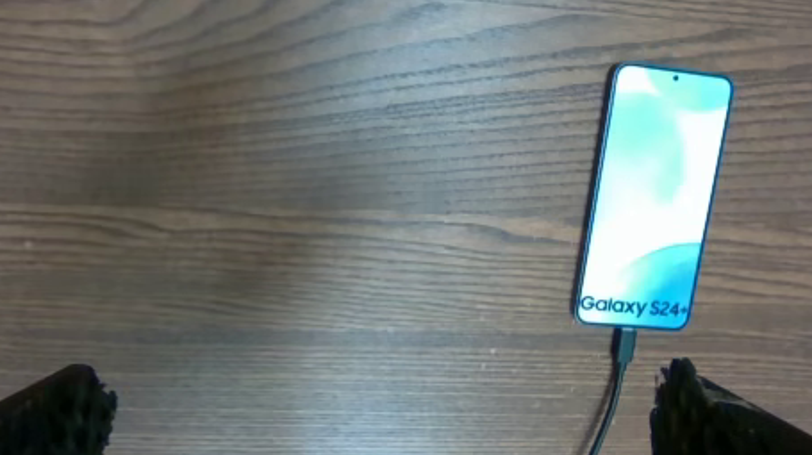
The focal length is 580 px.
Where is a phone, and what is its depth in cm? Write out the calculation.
Position in the image: (666, 102)
Endpoints: (631, 325), (674, 70)
Apparent span = √((674 - 631)² + (325 - 70)²) = 259 px
Actual span ≈ 15.4 cm
Distance from the camera = focal length × actual span / apparent span = 580 × 15.4 / 259 = 34.5 cm
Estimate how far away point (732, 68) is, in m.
0.348
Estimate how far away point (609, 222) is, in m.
0.345
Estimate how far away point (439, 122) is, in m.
0.332
